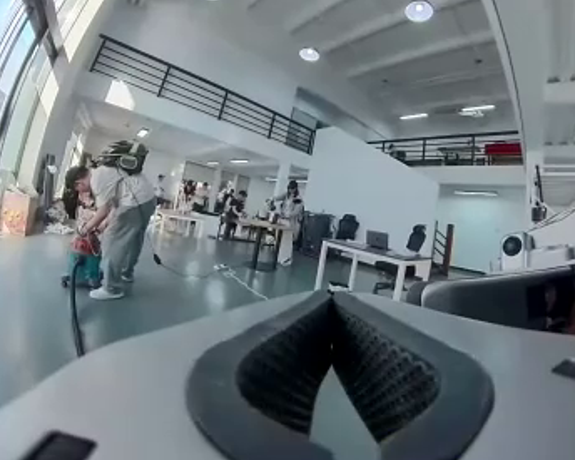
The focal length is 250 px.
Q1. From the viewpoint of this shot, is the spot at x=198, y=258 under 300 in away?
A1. Yes.

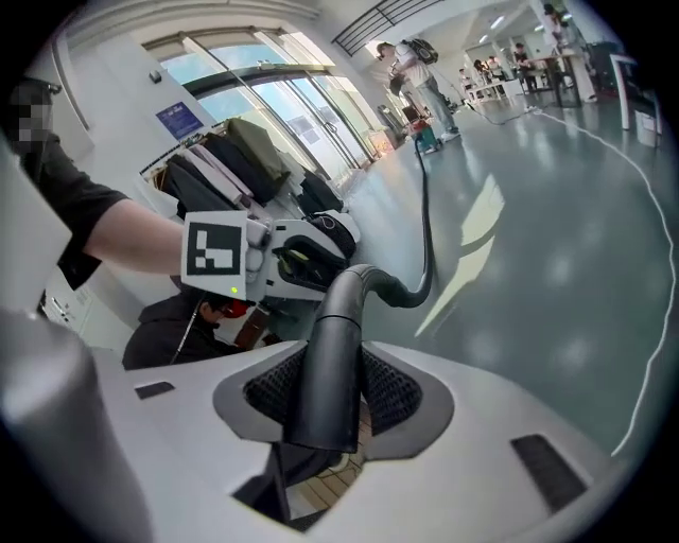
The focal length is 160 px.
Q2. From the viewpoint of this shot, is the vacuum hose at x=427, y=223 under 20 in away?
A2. No.

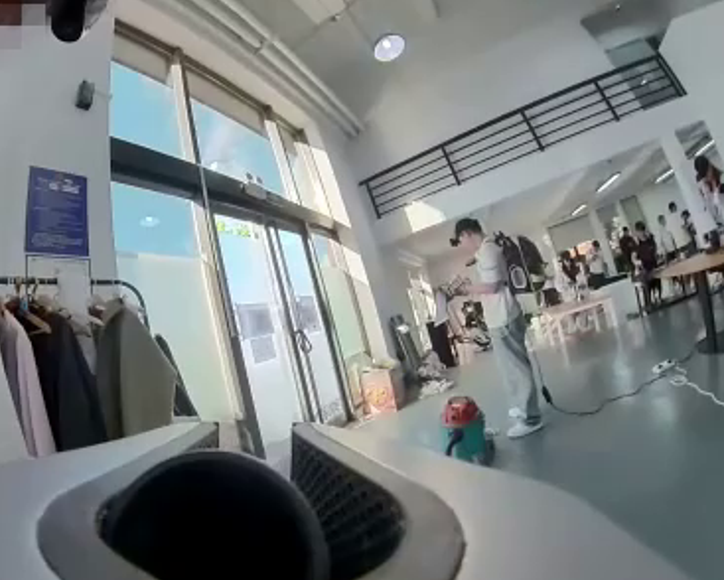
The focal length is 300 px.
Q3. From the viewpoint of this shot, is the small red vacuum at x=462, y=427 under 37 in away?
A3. No.

